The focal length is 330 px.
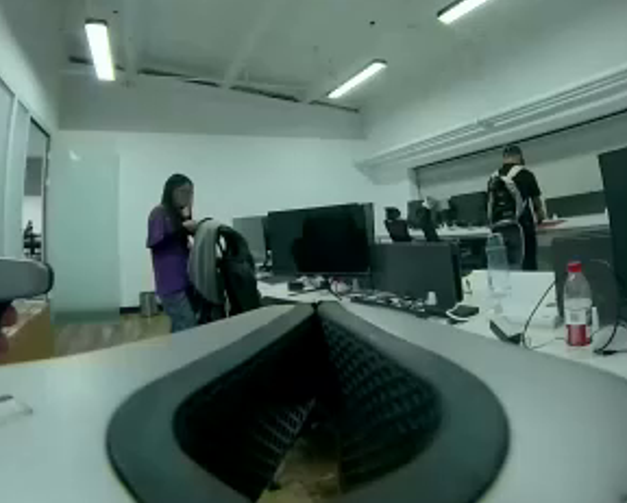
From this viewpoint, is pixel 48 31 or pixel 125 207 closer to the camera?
pixel 48 31

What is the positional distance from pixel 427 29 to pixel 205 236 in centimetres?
379.0

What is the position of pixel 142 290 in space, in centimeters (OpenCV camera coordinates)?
(-221.3, 60.4, 416.6)

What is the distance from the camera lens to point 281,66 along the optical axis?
4.34 meters

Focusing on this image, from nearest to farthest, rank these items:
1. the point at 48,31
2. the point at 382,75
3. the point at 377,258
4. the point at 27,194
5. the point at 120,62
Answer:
the point at 377,258 → the point at 48,31 → the point at 27,194 → the point at 120,62 → the point at 382,75

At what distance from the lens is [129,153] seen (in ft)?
13.13

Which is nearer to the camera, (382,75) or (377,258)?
(377,258)

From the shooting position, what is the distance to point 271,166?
5017 millimetres

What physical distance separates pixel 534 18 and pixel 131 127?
5408mm

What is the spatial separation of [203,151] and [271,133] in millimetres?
1163

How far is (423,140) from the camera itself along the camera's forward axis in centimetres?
429.9

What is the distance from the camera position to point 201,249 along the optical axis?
1397 mm

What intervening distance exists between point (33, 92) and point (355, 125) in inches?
204.38

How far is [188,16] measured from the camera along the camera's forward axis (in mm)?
2954

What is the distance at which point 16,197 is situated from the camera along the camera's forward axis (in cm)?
245.6

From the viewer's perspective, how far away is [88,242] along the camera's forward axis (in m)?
3.79

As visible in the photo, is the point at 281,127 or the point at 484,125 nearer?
the point at 484,125

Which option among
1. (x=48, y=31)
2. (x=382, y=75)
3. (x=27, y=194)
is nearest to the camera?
(x=48, y=31)

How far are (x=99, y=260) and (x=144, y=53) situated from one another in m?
2.89

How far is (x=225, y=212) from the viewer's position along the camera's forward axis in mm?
4682

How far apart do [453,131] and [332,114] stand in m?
2.54

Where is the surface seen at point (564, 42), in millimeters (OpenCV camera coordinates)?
(2759, -2009, 2479)

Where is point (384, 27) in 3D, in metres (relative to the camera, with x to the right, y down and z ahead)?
(0.906, -2.695, 3.314)
